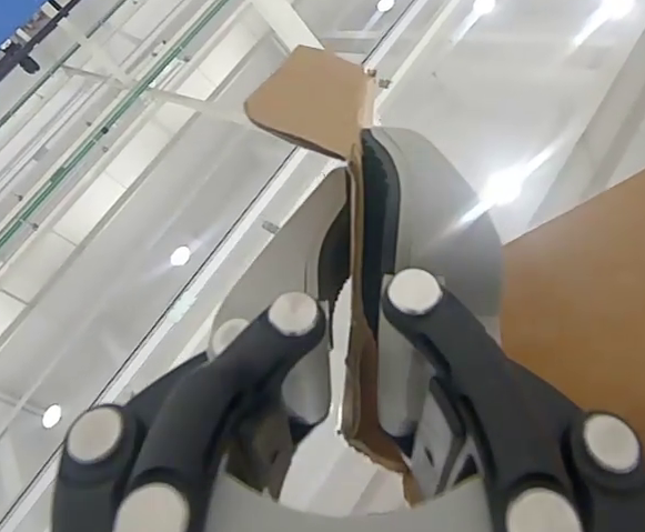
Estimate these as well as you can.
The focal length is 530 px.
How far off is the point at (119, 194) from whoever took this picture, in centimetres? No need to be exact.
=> 517 centimetres
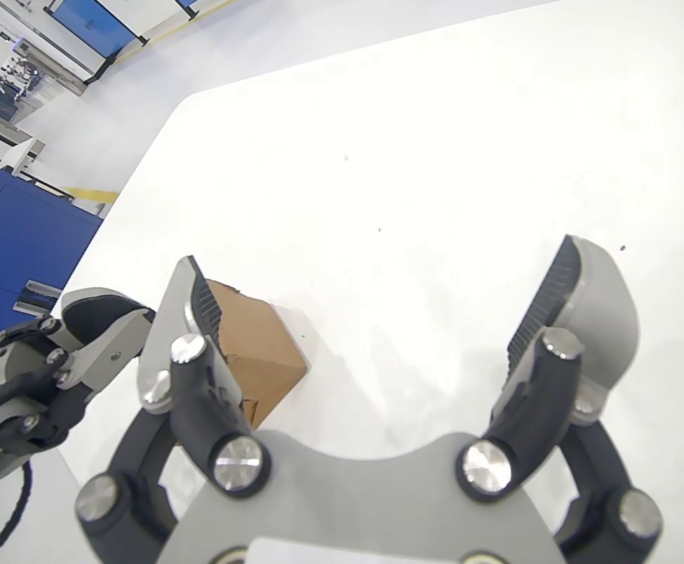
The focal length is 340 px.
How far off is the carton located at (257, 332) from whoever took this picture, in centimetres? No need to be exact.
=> 25 centimetres
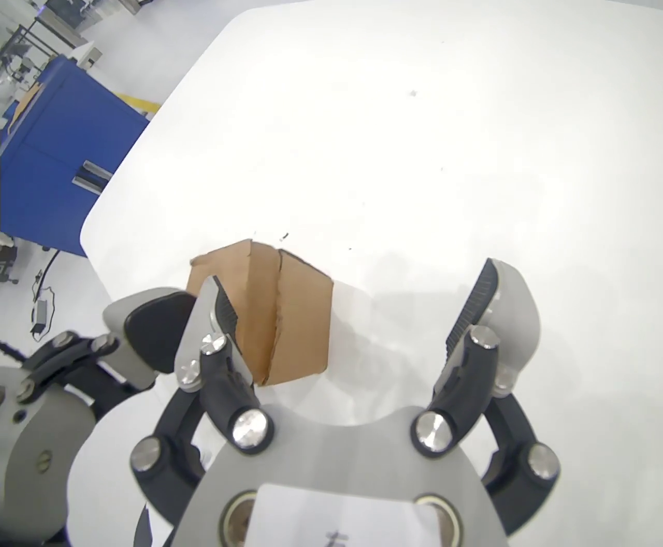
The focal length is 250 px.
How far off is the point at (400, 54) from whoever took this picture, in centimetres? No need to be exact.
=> 30 centimetres
